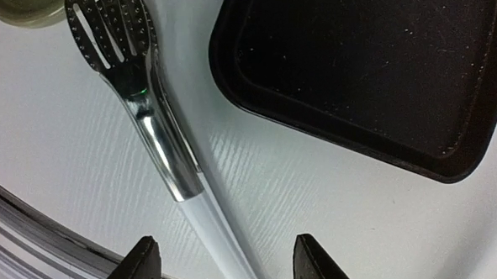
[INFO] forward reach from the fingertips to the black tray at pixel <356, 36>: 5.1 inches
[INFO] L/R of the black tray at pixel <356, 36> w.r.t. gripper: Right
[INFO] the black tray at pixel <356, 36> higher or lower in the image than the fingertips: Higher
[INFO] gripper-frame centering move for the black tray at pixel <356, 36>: 3.7 inches to the right and 1.9 inches up
